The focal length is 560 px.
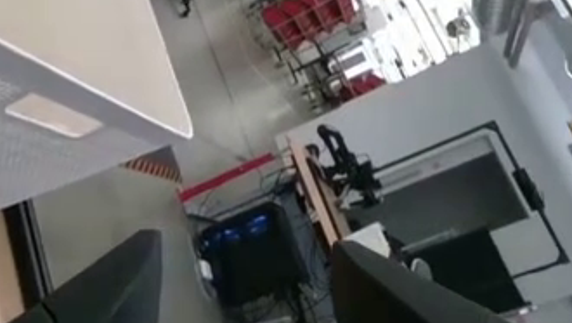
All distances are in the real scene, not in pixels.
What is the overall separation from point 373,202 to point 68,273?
85.47 inches

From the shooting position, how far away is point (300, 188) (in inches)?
131.24

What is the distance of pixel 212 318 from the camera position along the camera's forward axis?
292.0 centimetres

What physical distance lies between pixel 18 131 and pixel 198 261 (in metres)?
2.793

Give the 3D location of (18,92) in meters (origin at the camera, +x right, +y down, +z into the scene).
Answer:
(-0.152, -0.039, 0.301)

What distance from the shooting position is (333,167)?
11.338ft

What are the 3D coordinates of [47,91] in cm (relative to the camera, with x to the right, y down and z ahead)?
(-13.8, -4.1, 30.9)

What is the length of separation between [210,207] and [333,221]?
0.772m

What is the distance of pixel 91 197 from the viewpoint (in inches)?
88.68

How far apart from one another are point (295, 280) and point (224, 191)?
711 millimetres

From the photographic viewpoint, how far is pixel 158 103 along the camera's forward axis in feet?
1.605

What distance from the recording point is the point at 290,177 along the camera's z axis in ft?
10.930

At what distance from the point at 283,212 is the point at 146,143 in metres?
2.808

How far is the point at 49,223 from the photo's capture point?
1912 millimetres

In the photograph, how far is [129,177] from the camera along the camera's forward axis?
2657 mm

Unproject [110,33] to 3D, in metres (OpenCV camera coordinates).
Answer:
(-0.167, -0.121, 0.516)

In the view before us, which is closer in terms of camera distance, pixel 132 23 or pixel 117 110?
pixel 117 110

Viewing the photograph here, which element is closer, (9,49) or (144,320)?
(144,320)

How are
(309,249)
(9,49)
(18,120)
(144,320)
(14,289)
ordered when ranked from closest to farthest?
(144,320) → (9,49) → (18,120) → (14,289) → (309,249)

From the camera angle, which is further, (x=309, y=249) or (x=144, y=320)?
(x=309, y=249)

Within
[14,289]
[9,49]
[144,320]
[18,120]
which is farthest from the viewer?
[14,289]

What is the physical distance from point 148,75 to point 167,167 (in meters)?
2.743

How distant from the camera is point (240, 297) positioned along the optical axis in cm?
312.9
